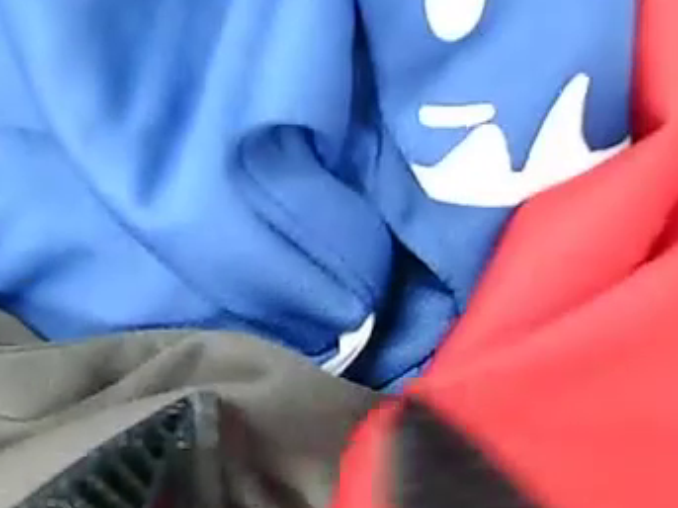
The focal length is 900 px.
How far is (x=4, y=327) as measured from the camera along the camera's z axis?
150mm

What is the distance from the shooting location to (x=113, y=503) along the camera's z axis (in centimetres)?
10.3

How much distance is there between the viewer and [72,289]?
152 millimetres

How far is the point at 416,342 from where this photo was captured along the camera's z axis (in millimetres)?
157

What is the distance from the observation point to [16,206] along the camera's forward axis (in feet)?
0.488
